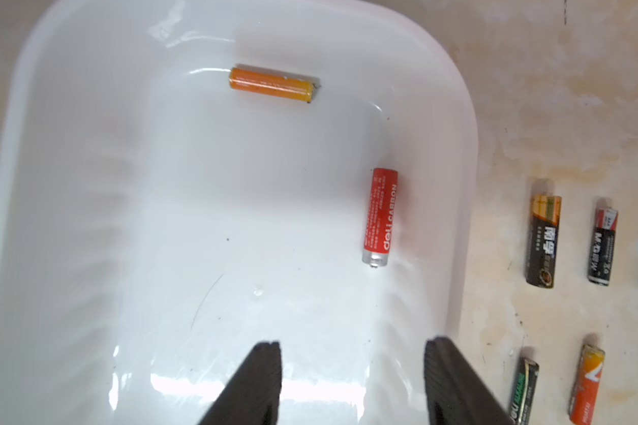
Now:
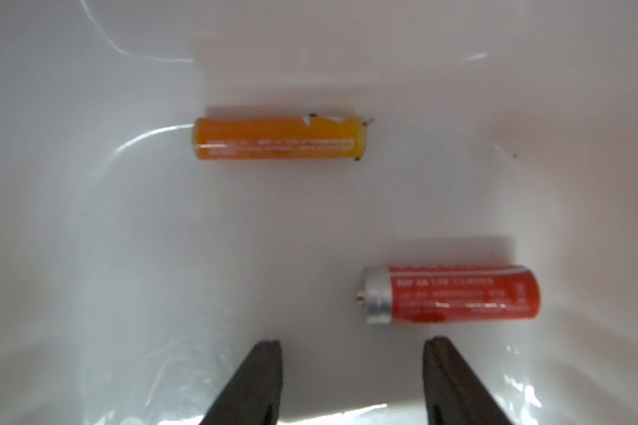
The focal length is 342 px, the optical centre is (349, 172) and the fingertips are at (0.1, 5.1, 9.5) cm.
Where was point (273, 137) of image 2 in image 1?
[268, 82]
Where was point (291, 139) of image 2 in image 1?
[277, 84]
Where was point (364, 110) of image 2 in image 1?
[316, 78]
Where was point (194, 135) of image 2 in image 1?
[229, 75]
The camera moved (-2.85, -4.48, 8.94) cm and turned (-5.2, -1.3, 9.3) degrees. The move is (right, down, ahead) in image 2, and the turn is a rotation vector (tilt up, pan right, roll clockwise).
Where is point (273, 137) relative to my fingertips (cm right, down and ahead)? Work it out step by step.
In image 1: (268, 82)
Lens distortion: small, but non-square pixels can throw off triangulation
Depth by eye ≈ 8.7 cm
Right of the camera = (x - centre x) × depth / focal length = (273 - 349) × 8.7 / 342 = -1.9 cm
Down from the camera = (y - centre y) × depth / focal length = (137 - 172) × 8.7 / 342 = -0.9 cm
Offset = (right, down, depth) - fingertips = (-1.9, -0.9, 8.7) - (0.1, 5.1, 9.5) = (-2.0, -6.0, -0.8) cm
Is that point where the fingertips would close? no
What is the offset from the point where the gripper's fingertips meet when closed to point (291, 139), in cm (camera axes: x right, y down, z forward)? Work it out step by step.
In image 1: (277, 84)
Lens distortion: small, but non-square pixels can throw off triangulation
Depth by eye ≈ 8.7 cm
Right of the camera = (x - centre x) × depth / focal length = (291 - 349) × 8.7 / 342 = -1.5 cm
Down from the camera = (y - centre y) × depth / focal length = (139 - 172) × 8.7 / 342 = -0.8 cm
Offset = (right, down, depth) - fingertips = (-1.5, -0.8, 8.7) - (0.1, 5.1, 9.5) = (-1.6, -5.9, -0.8) cm
Is that point where the fingertips would close? no
